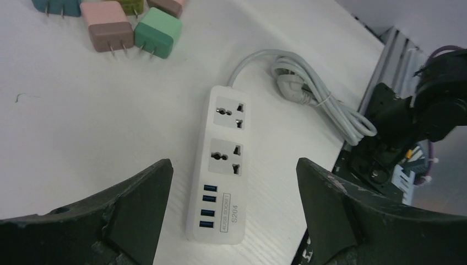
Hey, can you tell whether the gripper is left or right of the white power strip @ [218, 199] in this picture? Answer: Right
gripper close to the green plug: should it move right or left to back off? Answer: Right
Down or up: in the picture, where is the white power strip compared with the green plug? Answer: Down
